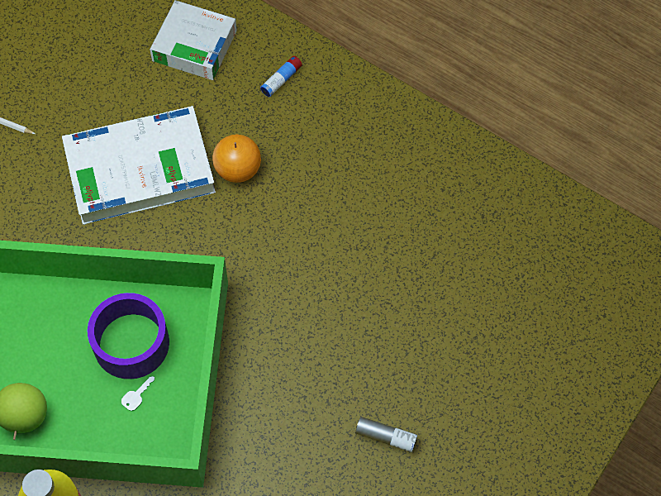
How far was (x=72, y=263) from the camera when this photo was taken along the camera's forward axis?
1.550 m

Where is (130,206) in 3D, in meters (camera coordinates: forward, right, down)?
(1.621, -0.253, -0.053)

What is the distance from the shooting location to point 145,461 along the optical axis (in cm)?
141.5

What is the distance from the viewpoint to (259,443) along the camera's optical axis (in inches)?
59.20

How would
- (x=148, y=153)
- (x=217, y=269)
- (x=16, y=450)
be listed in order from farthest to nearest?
1. (x=148, y=153)
2. (x=217, y=269)
3. (x=16, y=450)

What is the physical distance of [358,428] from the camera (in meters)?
1.494

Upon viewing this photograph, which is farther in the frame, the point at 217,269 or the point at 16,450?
the point at 217,269

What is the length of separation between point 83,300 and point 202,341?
0.519 feet

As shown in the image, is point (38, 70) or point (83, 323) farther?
point (38, 70)

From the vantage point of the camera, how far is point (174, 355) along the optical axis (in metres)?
1.547

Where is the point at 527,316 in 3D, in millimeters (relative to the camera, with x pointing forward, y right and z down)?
(1579, 243, 84)

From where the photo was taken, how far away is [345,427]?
4.965 feet

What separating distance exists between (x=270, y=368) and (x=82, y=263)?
0.855 ft

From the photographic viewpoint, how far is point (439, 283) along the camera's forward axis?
1.596 m

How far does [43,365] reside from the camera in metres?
1.539

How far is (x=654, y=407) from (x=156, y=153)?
117.3 centimetres

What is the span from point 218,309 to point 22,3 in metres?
0.574
